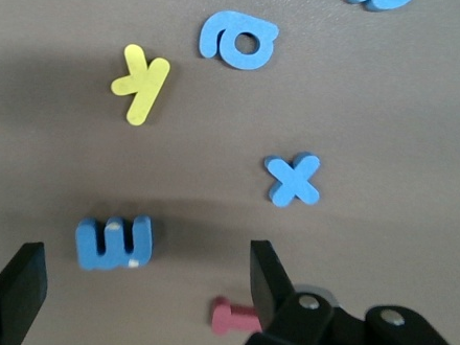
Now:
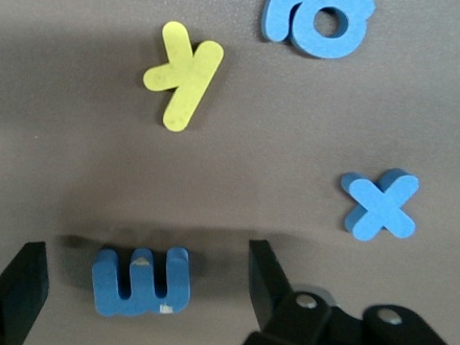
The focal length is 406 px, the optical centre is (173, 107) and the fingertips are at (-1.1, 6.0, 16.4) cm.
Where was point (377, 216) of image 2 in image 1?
[290, 188]
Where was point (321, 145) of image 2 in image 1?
[247, 135]
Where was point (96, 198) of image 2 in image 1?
[79, 178]
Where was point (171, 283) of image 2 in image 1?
[137, 243]
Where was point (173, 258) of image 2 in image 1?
[138, 224]
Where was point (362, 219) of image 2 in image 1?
[279, 190]
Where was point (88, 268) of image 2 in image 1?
[72, 233]
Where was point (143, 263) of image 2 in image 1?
[115, 227]
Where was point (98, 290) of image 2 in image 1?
[81, 250]
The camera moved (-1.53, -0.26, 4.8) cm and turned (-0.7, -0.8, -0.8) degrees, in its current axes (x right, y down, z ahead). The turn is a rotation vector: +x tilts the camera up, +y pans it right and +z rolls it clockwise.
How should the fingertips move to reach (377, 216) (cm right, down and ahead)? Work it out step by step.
In image 1: (290, 188)
Lens distortion: small
With the camera's turn undone = (290, 188) rotated by (0.7, 0.8, 0.8) degrees = (295, 185)
Parallax in x = 295 - 377 = -82 px
Pixels from centre = 295 - 173 = 122 px
Depth = (focal length * move right - pixels from centre * move ahead) / parallax = (406 * (-1.53) - 122 * 4.8) / (-82) = (-621.18 - 585.6) / (-82) = -1206.78 / (-82) = 14.7 cm
Right of the camera = (x - centre x) * depth / focal length = (377 - 173) * 14.7 / 406 = 7.4 cm
Down from the camera = (y - centre y) * depth / focal length = (216 - 107) * 14.7 / 406 = 3.9 cm
From the fingertips = (right, down, depth) - fingertips = (7.4, 3.9, 14.7) - (-1.1, 6.0, 16.4) = (8.5, -2.1, -1.7) cm
Between the fingers? no
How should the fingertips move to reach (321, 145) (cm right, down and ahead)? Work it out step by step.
In image 1: (247, 135)
Lens distortion: small
With the camera's turn undone = (247, 135) rotated by (0.7, 0.8, 0.8) degrees = (252, 131)
Parallax in x = 252 - 321 = -69 px
Pixels from centre = 252 - 173 = 79 px
Depth = (focal length * move right - pixels from centre * move ahead) / parallax = (406 * (-1.53) - 79 * 4.8) / (-69) = (-621.18 - 379.2) / (-69) = -1000.38 / (-69) = 14.5 cm
Right of the camera = (x - centre x) * depth / focal length = (321 - 173) * 14.5 / 406 = 5.3 cm
Down from the camera = (y - centre y) * depth / focal length = (145 - 107) * 14.5 / 406 = 1.4 cm
From the fingertips = (right, down, depth) - fingertips = (5.3, 1.4, 14.5) - (-1.1, 6.0, 16.4) = (6.4, -4.6, -1.9) cm
Between the fingers? no
